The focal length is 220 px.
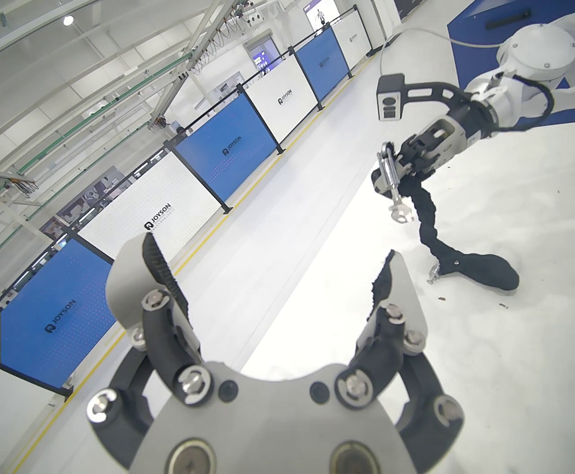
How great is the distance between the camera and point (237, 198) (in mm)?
3229

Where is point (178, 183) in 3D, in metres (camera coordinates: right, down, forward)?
(-1.207, -0.715, 2.666)

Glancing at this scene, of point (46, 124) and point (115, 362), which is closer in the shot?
point (115, 362)

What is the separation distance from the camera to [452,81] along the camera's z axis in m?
2.03

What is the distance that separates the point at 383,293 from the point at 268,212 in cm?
234.1

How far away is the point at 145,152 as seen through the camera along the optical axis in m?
5.24

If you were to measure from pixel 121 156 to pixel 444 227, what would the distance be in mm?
6373

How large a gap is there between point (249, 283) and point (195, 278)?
34.98 inches

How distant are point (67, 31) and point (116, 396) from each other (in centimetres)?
686.2

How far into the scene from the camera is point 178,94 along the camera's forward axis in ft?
17.38

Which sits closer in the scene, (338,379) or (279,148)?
(338,379)

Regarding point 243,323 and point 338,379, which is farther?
point 243,323

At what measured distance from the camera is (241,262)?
2009mm

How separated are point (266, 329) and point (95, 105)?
6092 millimetres

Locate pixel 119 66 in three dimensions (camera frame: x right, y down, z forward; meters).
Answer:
(-3.479, -3.896, 4.447)

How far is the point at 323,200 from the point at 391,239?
1488 mm

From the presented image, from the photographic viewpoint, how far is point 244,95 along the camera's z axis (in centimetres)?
312.1

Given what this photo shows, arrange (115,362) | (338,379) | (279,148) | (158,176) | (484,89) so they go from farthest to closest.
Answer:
(279,148)
(158,176)
(115,362)
(484,89)
(338,379)

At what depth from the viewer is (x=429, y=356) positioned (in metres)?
0.31

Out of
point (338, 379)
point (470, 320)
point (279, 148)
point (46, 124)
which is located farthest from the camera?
point (46, 124)

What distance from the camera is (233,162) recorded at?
3.12 metres

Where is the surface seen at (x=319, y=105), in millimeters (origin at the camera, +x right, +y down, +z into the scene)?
(850, -2595, 4046)

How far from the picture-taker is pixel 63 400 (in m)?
2.18
